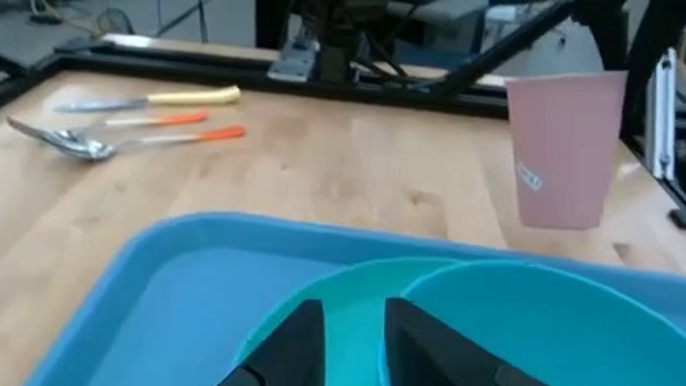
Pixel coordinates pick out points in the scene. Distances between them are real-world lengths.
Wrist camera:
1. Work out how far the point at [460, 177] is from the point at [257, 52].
39.8 cm
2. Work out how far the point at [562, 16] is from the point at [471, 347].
58.2 cm
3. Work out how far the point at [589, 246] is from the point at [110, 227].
38.4 cm
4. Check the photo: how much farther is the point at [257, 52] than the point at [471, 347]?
68.0 cm
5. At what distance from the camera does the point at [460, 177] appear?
51.0 cm
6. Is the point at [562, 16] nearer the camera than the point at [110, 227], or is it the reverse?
The point at [110, 227]
